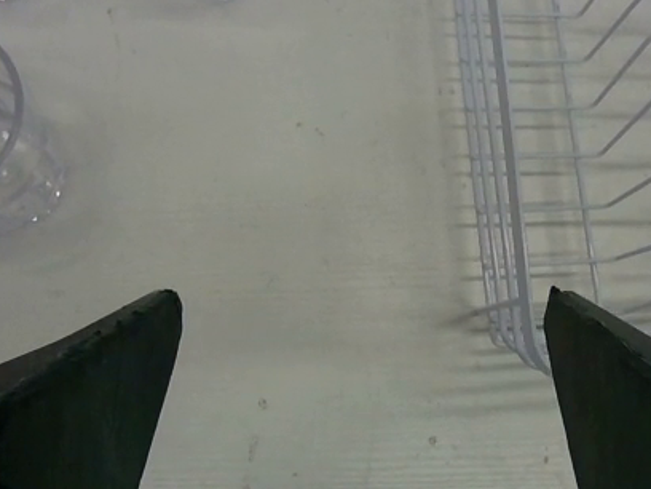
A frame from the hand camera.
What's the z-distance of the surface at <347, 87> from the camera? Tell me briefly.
36.3 centimetres or so.
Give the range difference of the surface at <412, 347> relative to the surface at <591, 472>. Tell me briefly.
Around 22.3 centimetres deeper.
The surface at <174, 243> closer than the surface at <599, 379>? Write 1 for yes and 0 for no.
0
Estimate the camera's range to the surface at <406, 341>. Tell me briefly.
Somewhere near 33.9 centimetres.
